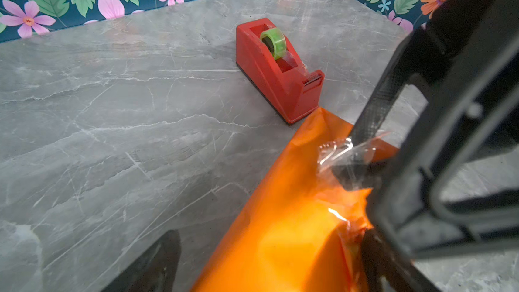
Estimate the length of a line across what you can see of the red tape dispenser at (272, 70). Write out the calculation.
Physical size ≈ 7.6 cm
Opposite edges: (255, 86), (295, 51)
Size in pixels = √((295 − 255)² + (86 − 51)²) = 53 px
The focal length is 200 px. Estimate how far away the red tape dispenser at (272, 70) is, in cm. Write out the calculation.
Depth = focal length × physical size / size in pixels = 200 × 7.6 / 53 = 28.7 cm
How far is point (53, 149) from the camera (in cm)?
23.2
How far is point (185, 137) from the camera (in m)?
0.262
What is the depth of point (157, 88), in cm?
30.1
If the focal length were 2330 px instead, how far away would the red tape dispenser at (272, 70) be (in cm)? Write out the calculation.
Depth = focal length × physical size / size in pixels = 2330 × 7.6 / 53 = 334.1 cm
